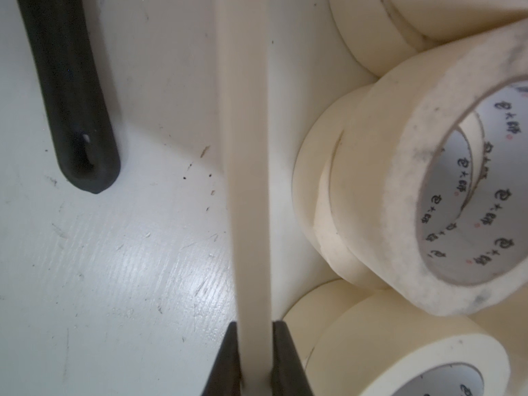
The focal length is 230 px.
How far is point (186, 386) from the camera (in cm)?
18.4
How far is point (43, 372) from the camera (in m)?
0.154
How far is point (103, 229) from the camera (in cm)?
13.6
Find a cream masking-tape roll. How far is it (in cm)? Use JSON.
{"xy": [510, 73], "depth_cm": 8.1}
